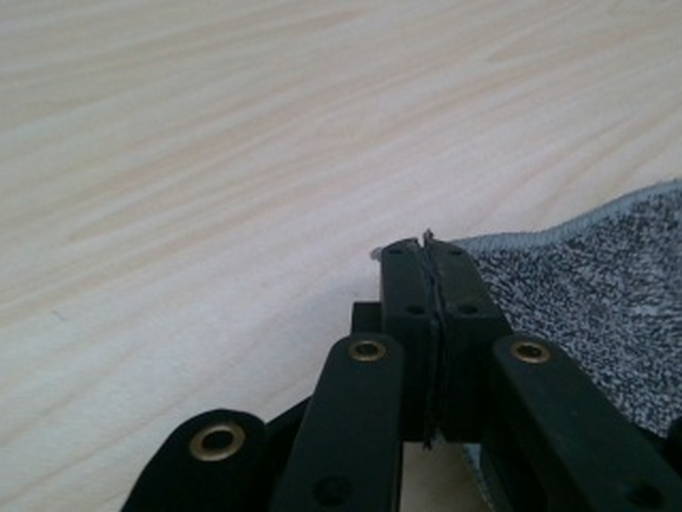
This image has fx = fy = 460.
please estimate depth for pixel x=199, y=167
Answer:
17.5 centimeters
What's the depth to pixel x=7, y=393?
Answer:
13.9 centimeters
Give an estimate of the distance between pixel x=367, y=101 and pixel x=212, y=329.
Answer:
10.8 centimeters
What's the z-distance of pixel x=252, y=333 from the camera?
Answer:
14.4 centimeters
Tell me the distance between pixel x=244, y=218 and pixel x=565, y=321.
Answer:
11.0 centimeters
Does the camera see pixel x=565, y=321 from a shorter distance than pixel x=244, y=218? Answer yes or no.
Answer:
yes
